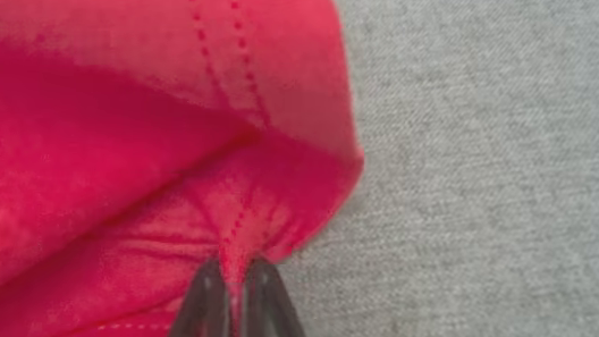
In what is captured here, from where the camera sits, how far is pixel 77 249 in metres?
0.104

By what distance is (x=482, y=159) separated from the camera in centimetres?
11.4

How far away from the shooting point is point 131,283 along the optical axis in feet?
0.331

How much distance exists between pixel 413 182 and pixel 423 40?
1.66 inches

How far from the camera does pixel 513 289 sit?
96mm

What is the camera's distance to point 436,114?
123 mm

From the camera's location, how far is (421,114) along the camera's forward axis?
0.123 metres

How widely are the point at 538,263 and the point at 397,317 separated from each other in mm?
27

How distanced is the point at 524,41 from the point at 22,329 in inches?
4.92

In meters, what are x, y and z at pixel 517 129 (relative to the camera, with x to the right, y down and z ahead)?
(0.045, -0.007, 0.118)

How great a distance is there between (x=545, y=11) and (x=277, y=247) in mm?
89

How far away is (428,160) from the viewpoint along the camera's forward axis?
115mm

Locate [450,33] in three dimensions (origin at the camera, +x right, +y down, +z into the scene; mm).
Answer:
(36, -31, 139)

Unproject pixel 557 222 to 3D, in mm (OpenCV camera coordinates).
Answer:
(47, 10, 104)

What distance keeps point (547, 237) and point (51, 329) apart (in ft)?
0.305

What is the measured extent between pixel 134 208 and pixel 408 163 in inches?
2.19

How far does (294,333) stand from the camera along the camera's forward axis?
78 mm

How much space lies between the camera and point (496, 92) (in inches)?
4.94
